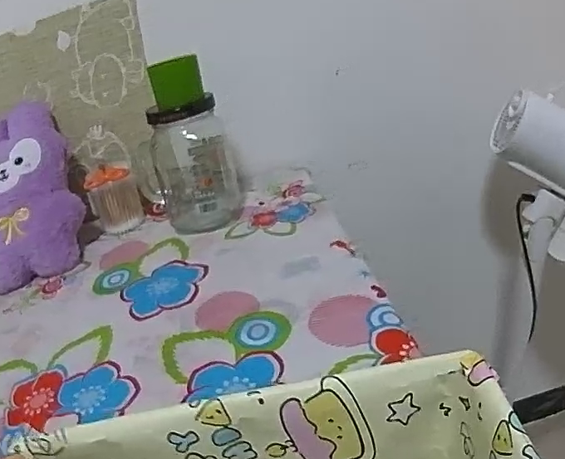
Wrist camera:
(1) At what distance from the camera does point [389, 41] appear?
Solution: Approximately 0.654 m
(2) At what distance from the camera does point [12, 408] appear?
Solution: Approximately 0.351 m
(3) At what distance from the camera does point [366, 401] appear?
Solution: Approximately 0.184 m
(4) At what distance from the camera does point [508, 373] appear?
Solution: Approximately 0.950 m
